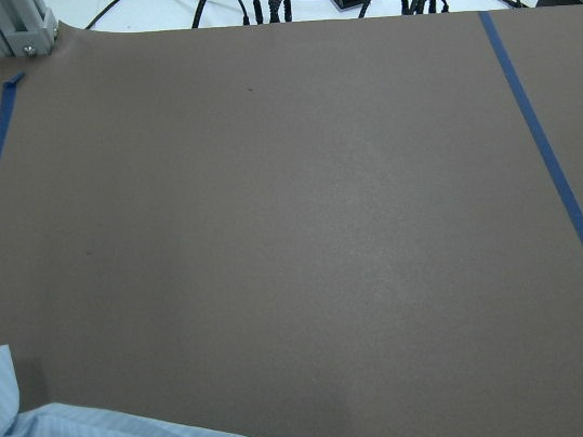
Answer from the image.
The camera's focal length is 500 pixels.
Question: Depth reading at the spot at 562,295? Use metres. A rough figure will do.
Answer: About 0.30 m from the camera.

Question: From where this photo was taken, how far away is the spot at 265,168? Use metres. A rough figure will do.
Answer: It's about 0.36 m away.

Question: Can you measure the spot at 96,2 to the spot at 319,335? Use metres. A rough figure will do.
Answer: Around 0.55 m.

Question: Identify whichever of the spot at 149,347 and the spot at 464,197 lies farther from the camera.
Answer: The spot at 464,197 is farther.

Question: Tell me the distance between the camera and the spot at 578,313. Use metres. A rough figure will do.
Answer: Around 0.30 m.

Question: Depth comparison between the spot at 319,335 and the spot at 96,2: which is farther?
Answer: The spot at 96,2, it's more distant.

